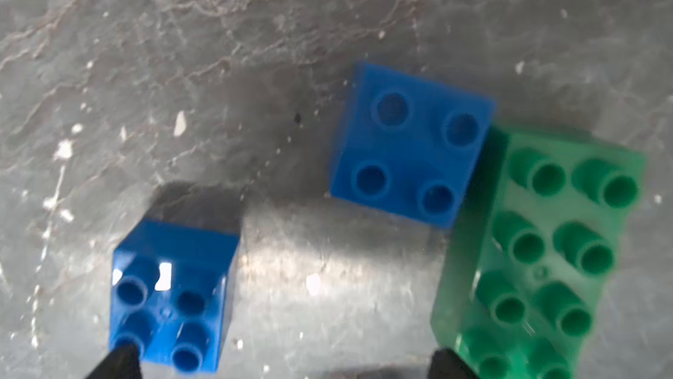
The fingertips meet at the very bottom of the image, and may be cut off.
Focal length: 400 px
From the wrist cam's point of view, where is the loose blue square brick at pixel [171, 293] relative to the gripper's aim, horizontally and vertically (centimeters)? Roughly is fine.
left 3 centimeters, up 0 centimeters
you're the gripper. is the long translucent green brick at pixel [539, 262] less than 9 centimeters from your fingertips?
yes
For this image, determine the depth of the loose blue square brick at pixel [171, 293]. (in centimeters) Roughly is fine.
11 centimeters
